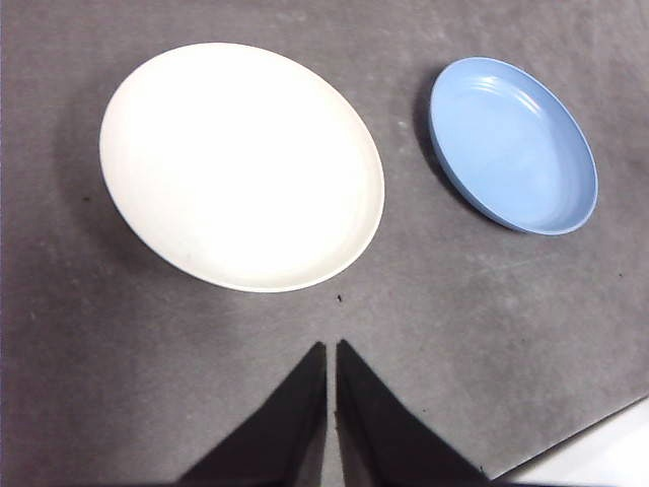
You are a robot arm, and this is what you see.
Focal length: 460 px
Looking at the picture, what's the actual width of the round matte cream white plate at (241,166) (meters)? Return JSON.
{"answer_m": 0.198}
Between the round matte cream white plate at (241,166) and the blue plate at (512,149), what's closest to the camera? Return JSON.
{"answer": "round matte cream white plate"}
